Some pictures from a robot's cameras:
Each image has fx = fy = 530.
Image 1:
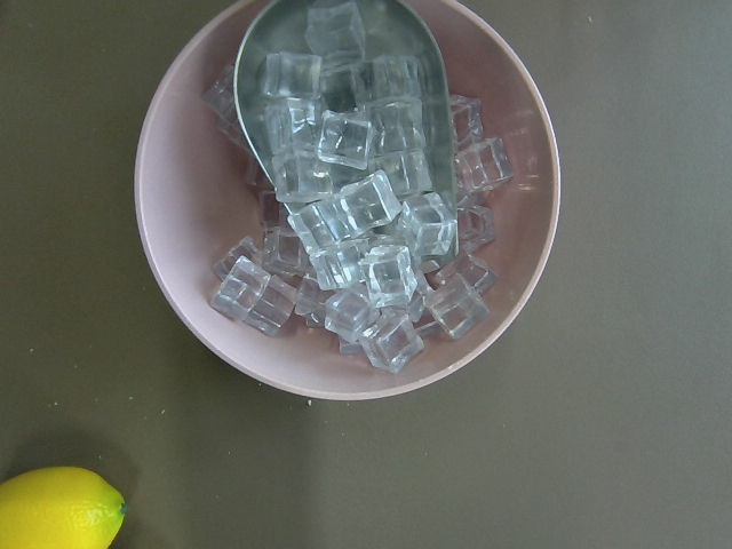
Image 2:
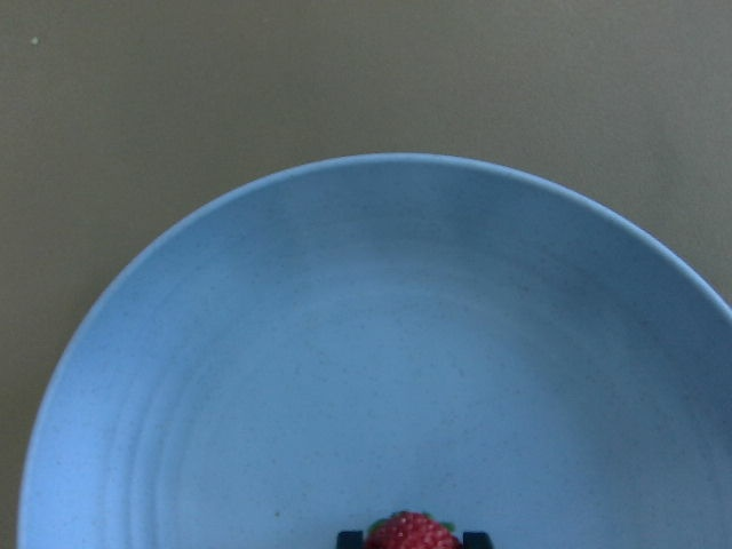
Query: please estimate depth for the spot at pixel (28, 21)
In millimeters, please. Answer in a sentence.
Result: It's about 205 mm away.
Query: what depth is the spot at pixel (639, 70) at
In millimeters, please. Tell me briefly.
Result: Maybe 167 mm.
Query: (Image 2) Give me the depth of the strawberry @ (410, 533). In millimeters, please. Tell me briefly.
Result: Roughly 142 mm from the viewpoint.
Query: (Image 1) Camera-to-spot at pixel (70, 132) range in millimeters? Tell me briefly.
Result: About 349 mm from the camera.
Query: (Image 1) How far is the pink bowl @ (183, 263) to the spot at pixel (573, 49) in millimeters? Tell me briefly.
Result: 273 mm
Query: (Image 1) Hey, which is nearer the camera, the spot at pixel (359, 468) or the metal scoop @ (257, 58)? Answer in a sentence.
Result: The metal scoop @ (257, 58) is closest.
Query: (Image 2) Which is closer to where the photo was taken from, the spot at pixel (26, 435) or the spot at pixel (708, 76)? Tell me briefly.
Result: The spot at pixel (708, 76), it seems.
